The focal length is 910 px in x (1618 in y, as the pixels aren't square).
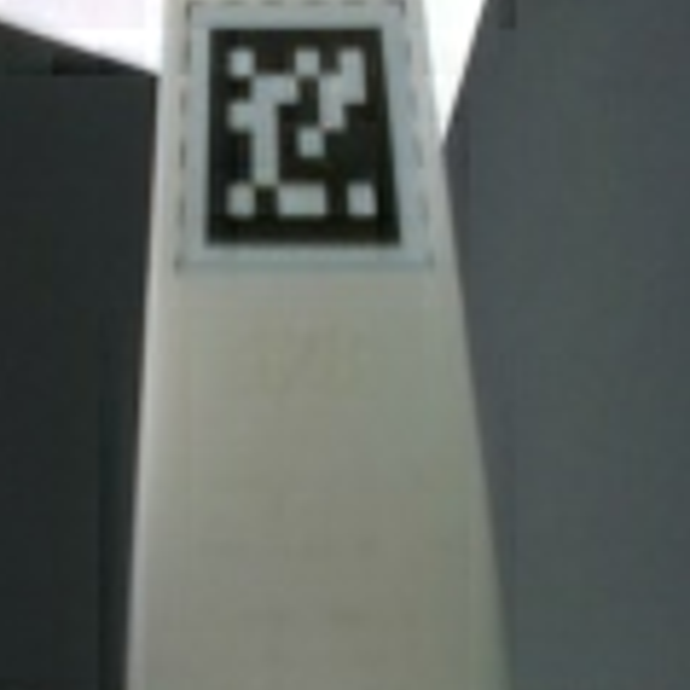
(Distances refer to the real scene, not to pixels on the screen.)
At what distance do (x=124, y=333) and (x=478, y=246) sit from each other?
0.096 metres

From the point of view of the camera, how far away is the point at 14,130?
21.5 cm

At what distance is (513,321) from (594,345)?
2.5 cm

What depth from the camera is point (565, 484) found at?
0.290m

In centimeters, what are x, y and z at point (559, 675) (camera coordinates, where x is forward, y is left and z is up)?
(32.5, -7.2, -6.3)

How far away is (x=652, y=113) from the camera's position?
0.243 meters

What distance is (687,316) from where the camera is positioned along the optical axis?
0.891 feet

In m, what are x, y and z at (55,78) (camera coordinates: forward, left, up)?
(0.212, 0.069, 0.036)

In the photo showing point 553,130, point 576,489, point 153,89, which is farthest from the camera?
point 576,489

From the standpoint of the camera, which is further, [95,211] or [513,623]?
[513,623]

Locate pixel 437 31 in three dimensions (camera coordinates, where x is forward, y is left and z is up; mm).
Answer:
(191, -19, 36)

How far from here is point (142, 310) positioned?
0.795ft

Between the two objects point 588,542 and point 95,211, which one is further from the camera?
point 588,542

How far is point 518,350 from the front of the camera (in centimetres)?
26.7

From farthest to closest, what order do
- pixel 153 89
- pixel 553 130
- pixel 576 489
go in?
1. pixel 576 489
2. pixel 553 130
3. pixel 153 89

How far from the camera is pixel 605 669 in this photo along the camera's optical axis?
1.074 feet

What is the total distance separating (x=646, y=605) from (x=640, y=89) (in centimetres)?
11.7

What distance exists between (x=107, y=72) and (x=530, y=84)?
105 mm

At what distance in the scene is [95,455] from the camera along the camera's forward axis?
258 mm

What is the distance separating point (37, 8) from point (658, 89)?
0.506 ft

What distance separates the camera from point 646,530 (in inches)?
11.93

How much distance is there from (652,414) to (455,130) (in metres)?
0.090
